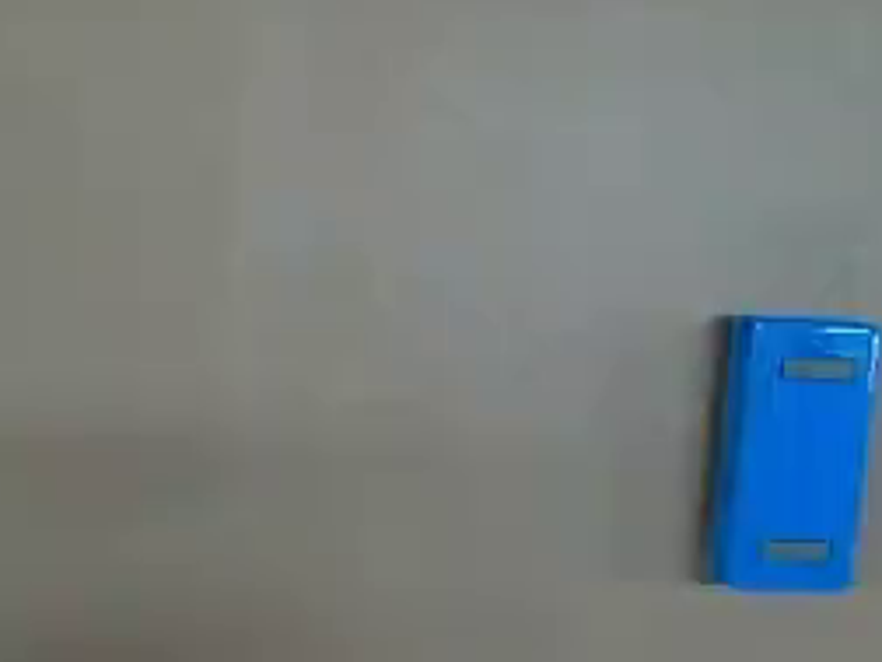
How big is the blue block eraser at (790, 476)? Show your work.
True size: about 10.7 cm
Endpoints: (779, 589), (807, 317)
Apparent size = sqrt((807 - 779)^2 + (589 - 317)^2) = 273 px
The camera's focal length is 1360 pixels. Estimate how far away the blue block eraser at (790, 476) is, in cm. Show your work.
Depth = focal length * true size / apparent size = 1360 * 10.7 / 273 = 53.3 cm
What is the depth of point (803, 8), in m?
0.533
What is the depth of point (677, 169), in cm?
54.6
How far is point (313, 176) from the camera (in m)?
0.551
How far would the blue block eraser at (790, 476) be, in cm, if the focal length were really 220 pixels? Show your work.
Depth = focal length * true size / apparent size = 220 * 10.7 / 273 = 8.6 cm
